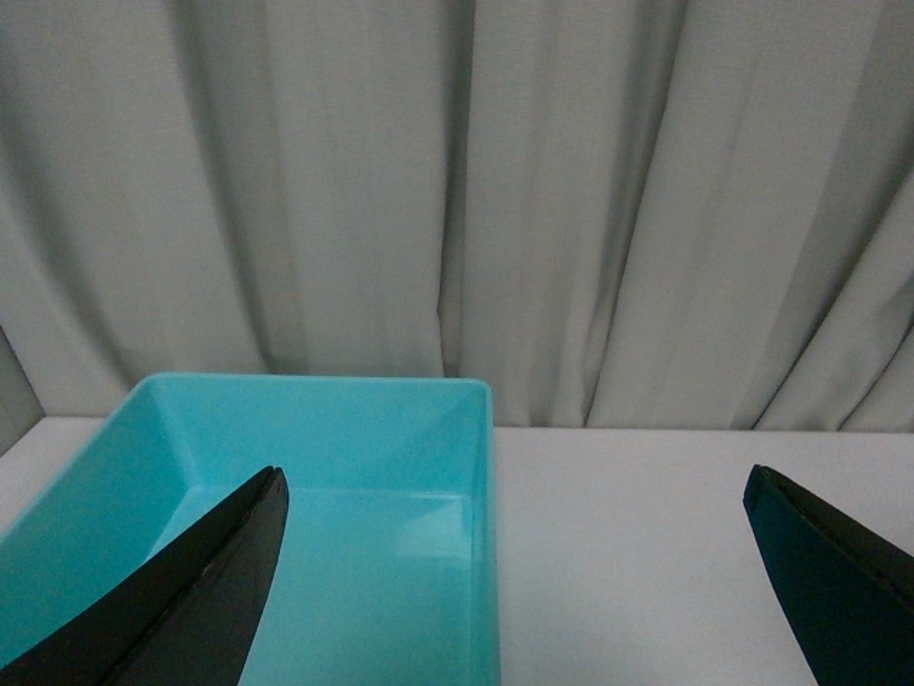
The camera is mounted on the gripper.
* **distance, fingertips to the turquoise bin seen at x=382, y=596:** 30.1 cm.
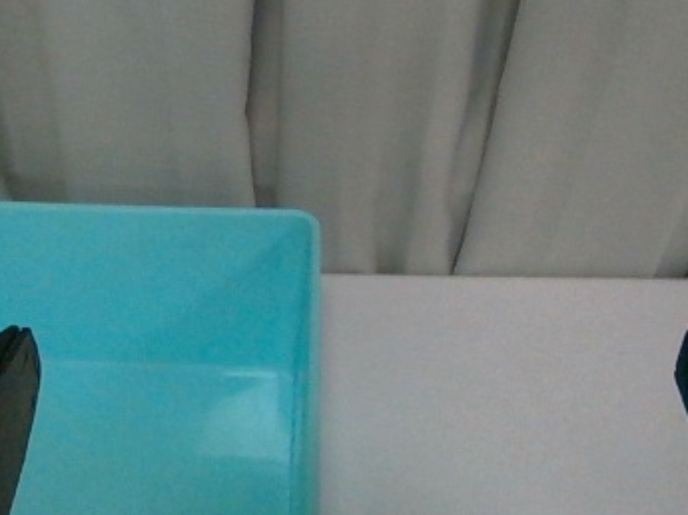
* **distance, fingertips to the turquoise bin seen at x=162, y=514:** 30.0 cm.
